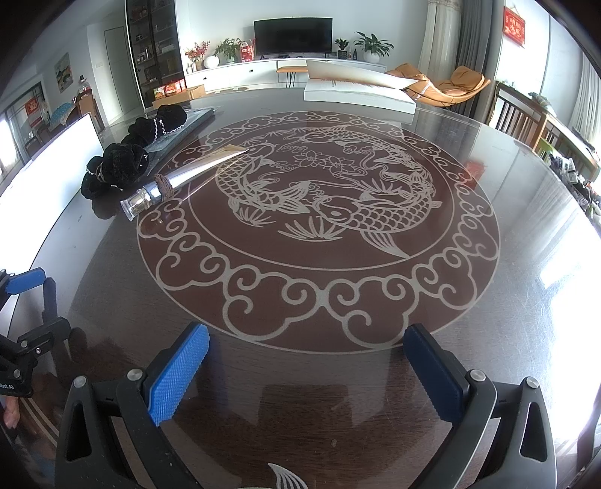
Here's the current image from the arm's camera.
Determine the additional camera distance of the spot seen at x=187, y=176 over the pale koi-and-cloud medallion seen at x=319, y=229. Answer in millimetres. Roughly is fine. ~29 millimeters
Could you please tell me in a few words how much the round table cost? Can't tell from the photo.
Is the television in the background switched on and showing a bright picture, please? No, the television's screen is dark.
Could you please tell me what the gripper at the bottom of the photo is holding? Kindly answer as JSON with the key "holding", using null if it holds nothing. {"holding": null}
